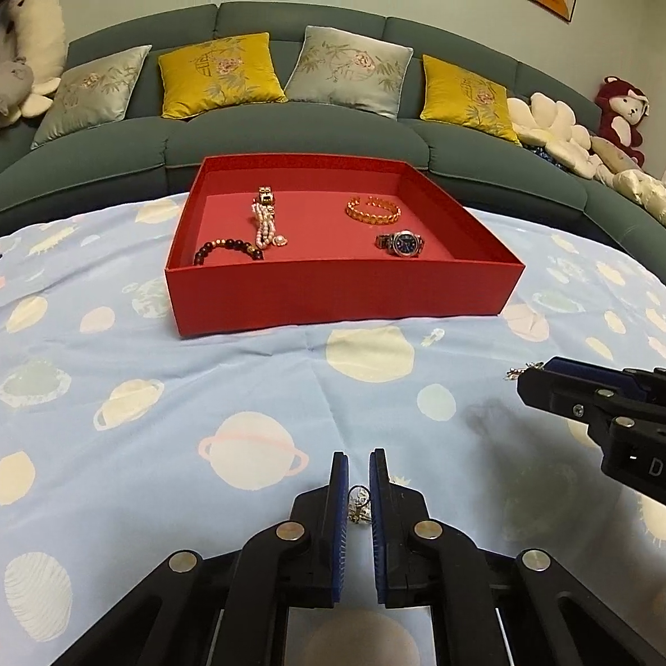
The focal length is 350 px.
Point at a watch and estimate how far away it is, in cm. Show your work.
Location: (401, 243)
Opposite edges: (374, 243), (424, 243)
Span in the image = 424 - 374 = 50 px
Real span ≈ 4.4 cm
Distance = focal length · real span / span in the image = 350 · 4.4 / 50 = 30.8 cm
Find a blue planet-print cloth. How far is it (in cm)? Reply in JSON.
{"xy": [134, 393], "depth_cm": 16.3}
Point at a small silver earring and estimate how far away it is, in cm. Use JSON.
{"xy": [359, 505], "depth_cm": 14.9}
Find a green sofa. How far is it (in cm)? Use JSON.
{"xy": [302, 134], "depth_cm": 70.7}
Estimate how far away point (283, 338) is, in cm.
19.8
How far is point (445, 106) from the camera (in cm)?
97.5
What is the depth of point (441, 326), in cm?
23.2
